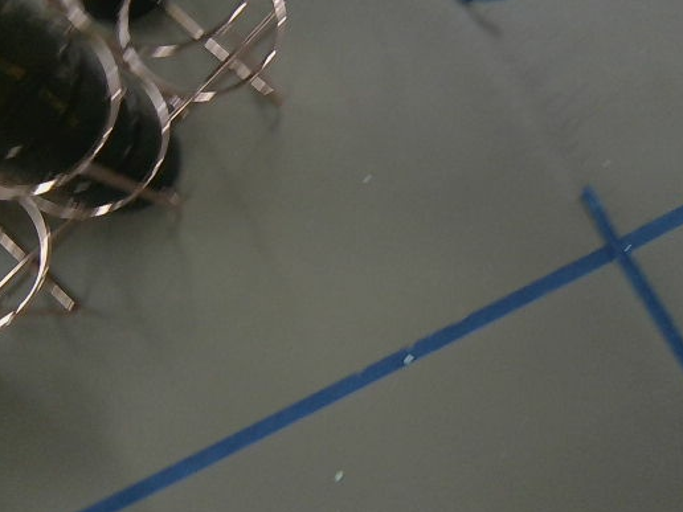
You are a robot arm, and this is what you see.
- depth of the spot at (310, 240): 0.381 m
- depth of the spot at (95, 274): 0.389 m
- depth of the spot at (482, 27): 0.389 m
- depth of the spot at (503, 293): 0.365 m
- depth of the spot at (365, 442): 0.364 m
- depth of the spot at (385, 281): 0.373 m
